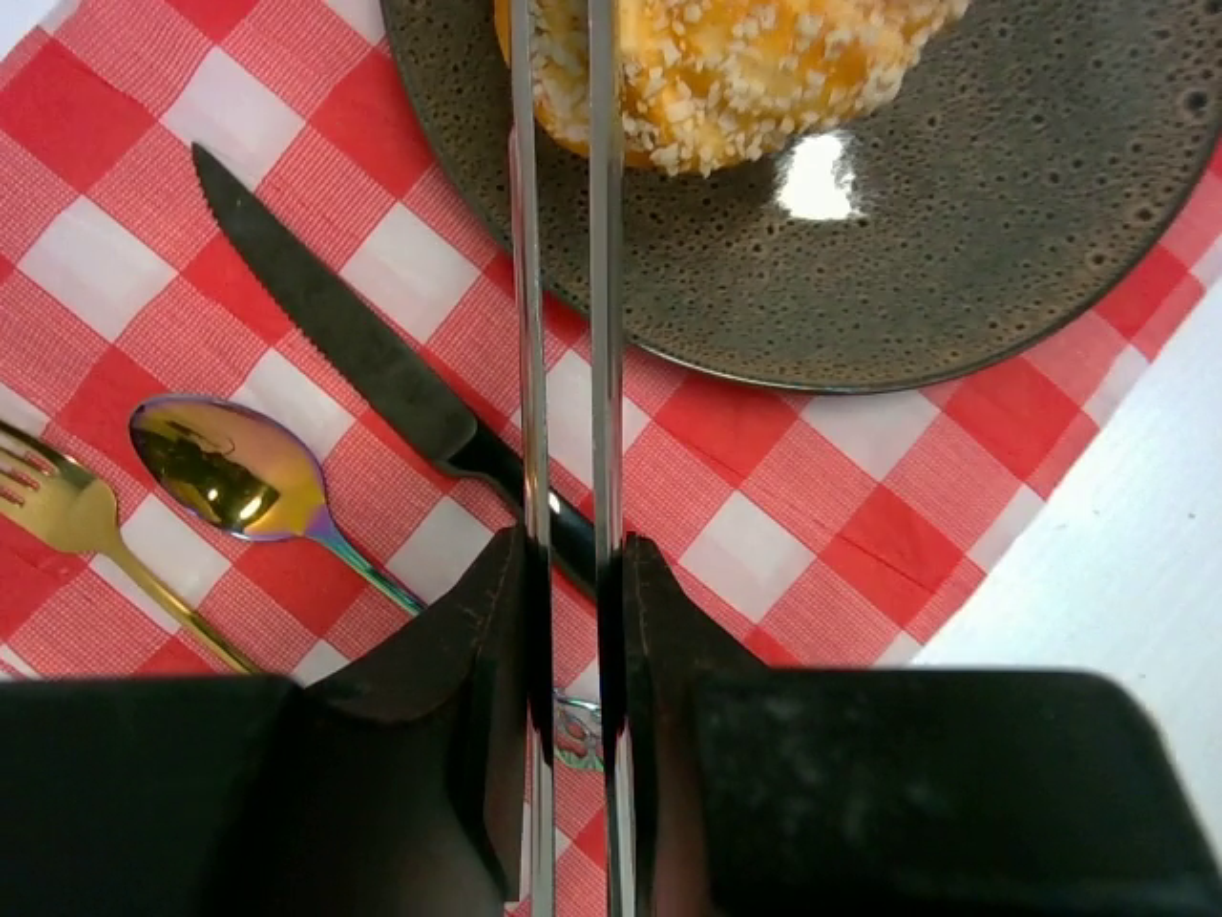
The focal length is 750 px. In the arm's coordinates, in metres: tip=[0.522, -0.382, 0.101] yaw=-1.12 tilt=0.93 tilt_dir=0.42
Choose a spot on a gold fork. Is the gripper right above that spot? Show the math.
Gold fork: at (58, 495)
Where the gripper would land: (583, 537)
Error right in the image ≈ -0.148 m
Error up in the image ≈ 0.013 m
Image right, in the arm's axes = (cos(yaw), sin(yaw)) = (cos(-1.12), sin(-1.12)) = (0.436, -0.900)
Image up, in the arm's axes = (-sin(yaw), cos(yaw)) = (0.900, 0.436)
Move = error right × image right + error up × image up = -0.148 × (0.436, -0.900) + 0.013 × (0.900, 0.436) = (-0.053, 0.139) m
Target = tip + move = (0.522, -0.382) + (-0.053, 0.139) = (0.469, -0.243) m
Distance to move = √((-0.053)² + 0.139²) = 0.149 m
Lined up (within 0.02 m)? 0.149 ≥ 0.02, so no
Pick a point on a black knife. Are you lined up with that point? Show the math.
Black knife: at (323, 323)
Where the gripper would land: (583, 537)
Error right in the image ≈ -0.074 m
Error up in the image ≈ 0.061 m
Image right, in the arm's axes = (cos(yaw), sin(yaw)) = (cos(-1.12), sin(-1.12)) = (0.436, -0.900)
Image up, in the arm's axes = (-sin(yaw), cos(yaw)) = (0.900, 0.436)
Move = error right × image right + error up × image up = -0.074 × (0.436, -0.900) + 0.061 × (0.900, 0.436) = (0.023, 0.093) m
Target = tip + move = (0.522, -0.382) + (0.023, 0.093) = (0.545, -0.289) m
Distance to move = √(0.023² + 0.093²) = 0.096 m
Lined up (within 0.02 m)? 0.096 ≥ 0.02, so no
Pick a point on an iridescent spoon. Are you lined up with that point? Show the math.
Iridescent spoon: at (209, 469)
Where the gripper would land: (583, 537)
Error right in the image ≈ -0.100 m
Error up in the image ≈ 0.019 m
Image right, in the arm's axes = (cos(yaw), sin(yaw)) = (cos(-1.12), sin(-1.12)) = (0.436, -0.900)
Image up, in the arm's axes = (-sin(yaw), cos(yaw)) = (0.900, 0.436)
Move = error right × image right + error up × image up = -0.100 × (0.436, -0.900) + 0.019 × (0.900, 0.436) = (-0.026, 0.098) m
Target = tip + move = (0.522, -0.382) + (-0.026, 0.098) = (0.496, -0.284) m
Distance to move = √((-0.026)² + 0.098²) = 0.101 m
Lined up (within 0.02 m)? 0.101 ≥ 0.02, so no
